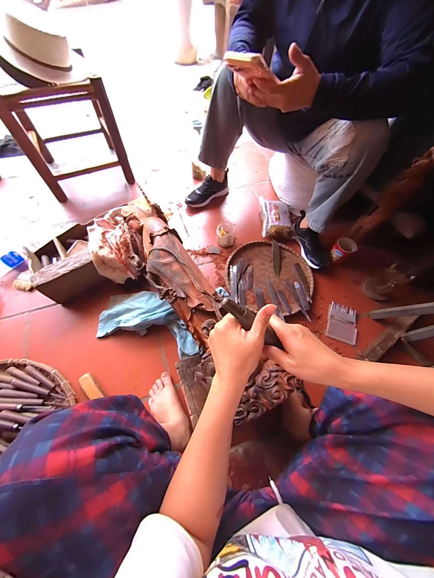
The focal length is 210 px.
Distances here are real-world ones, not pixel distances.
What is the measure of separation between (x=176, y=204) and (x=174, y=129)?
2.656ft

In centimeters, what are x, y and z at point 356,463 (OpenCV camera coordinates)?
(21.0, 26.4, 31.5)

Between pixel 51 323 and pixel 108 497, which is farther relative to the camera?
pixel 51 323

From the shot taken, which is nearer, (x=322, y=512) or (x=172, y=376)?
(x=322, y=512)

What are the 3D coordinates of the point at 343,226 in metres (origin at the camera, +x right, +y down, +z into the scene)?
(0.546, -0.269, 0.902)

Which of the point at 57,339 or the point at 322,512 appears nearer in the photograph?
the point at 322,512

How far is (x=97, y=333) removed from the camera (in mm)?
703

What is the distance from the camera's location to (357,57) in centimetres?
52.9

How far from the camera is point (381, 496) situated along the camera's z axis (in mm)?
284

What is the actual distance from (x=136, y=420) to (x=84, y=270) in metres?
0.552

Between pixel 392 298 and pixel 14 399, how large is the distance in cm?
128.6

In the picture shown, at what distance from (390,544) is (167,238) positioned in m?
0.691

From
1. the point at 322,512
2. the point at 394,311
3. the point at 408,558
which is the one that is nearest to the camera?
the point at 408,558

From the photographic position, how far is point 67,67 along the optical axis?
77.9 cm

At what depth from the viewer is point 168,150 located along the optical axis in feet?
4.082

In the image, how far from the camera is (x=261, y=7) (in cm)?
58.3

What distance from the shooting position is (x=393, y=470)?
27.4cm

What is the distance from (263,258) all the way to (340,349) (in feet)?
1.426

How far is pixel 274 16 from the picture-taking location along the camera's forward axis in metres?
0.586

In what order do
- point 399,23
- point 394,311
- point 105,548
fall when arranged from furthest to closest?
point 394,311 > point 399,23 > point 105,548

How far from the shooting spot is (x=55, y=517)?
0.201m

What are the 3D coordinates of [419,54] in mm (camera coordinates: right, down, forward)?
(434, -504, 448)

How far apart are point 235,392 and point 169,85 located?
2.719 m
